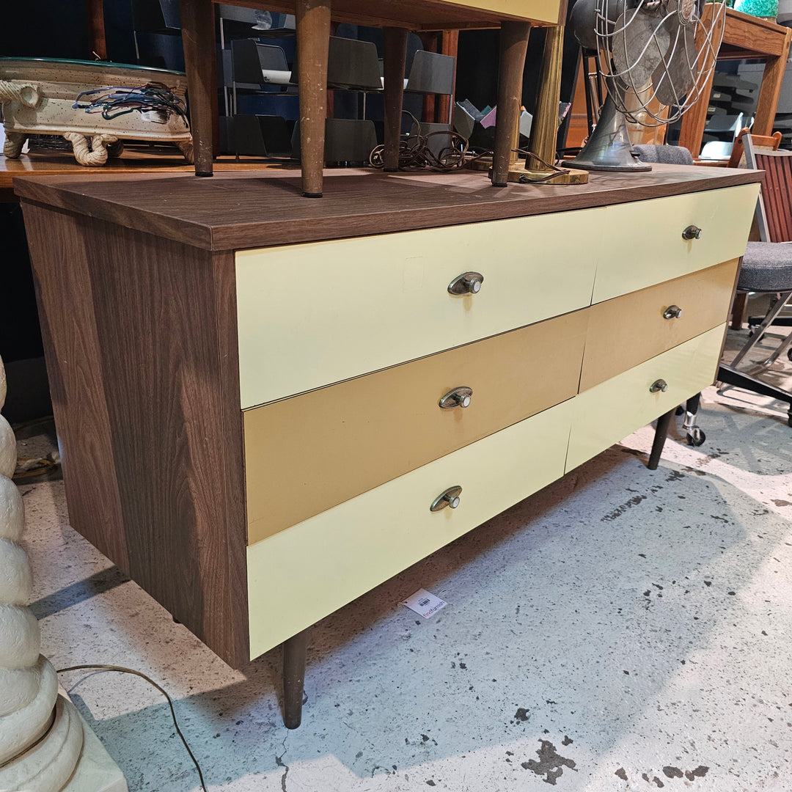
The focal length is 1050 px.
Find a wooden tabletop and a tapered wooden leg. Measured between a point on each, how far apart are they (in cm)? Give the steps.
Wooden tabletop: pixel (342, 204), depth ≈ 154.8 cm
Tapered wooden leg: pixel (508, 93), depth ≈ 184.1 cm
Offset across the image ≈ 37.0 cm
Depth offset = 184.1 - 154.8 = 29.3 cm
Straight-line distance = √(offset across the image² + depth offset²) = √(37.0² + 29.3²) = 47.2 cm
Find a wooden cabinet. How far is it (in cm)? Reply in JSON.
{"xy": [354, 365], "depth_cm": 153.3}
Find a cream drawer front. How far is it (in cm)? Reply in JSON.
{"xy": [401, 297], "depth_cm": 156.0}
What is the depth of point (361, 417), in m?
1.582
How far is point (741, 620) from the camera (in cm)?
206.3
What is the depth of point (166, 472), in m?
1.562
